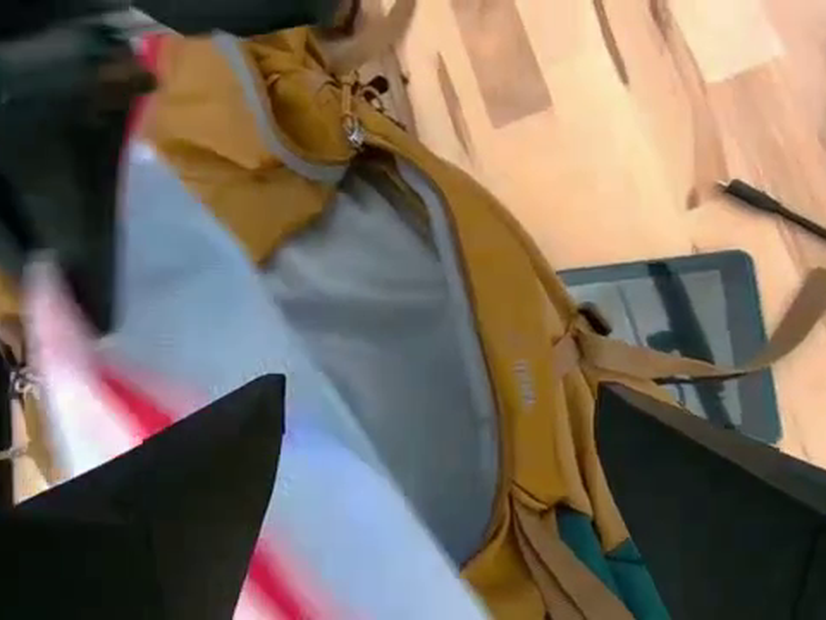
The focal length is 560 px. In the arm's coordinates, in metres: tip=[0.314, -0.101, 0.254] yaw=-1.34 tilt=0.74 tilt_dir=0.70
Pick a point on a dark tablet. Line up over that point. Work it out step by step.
Dark tablet: pixel (671, 328)
Going straight down, the gripper lands at: (562, 461)
Offset right in the picture ≈ 0.069 m
Offset up in the picture ≈ 0.073 m
Picture right, in the arm's axes = (cos(yaw), sin(yaw)) = (cos(-1.34), sin(-1.34)) = (0.229, -0.973)
Picture up, in the arm's axes = (-sin(yaw), cos(yaw)) = (0.973, 0.229)
Move = offset right · picture right + offset up · picture up = 0.069 · (0.229, -0.973) + 0.073 · (0.973, 0.229) = (0.087, -0.050) m
Goal = tip + move = (0.314, -0.101) + (0.087, -0.050) = (0.401, -0.151) m
Distance to move = √(0.087² + (-0.050)²) = 0.100 m
Lined up to begin with (within 0.02 m)? 0.100 ≥ 0.02, so no
